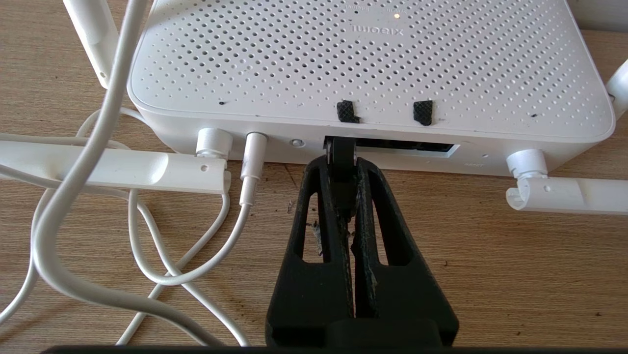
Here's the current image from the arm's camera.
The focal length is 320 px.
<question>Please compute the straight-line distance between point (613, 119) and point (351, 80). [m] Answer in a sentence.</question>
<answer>Point (351, 80) lies at a distance from point (613, 119) of about 0.110 m.</answer>
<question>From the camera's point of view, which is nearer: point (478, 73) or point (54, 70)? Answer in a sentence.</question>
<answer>Between point (478, 73) and point (54, 70), the one that comes first in depth is point (478, 73).</answer>
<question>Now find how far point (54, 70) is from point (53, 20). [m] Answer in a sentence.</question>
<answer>The straight-line distance between point (53, 20) and point (54, 70) is 0.036 m.</answer>
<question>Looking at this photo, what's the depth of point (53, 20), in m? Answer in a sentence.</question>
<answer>Relative to the camera, point (53, 20) sits at a depth of 0.174 m.</answer>
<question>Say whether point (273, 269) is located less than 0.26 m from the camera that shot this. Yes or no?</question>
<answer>Yes</answer>
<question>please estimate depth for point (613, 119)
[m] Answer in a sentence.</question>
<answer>Along the camera's viewing axis, point (613, 119) is 0.129 m out.</answer>
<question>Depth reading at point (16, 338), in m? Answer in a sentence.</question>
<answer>From the lens, point (16, 338) is about 0.112 m away.</answer>
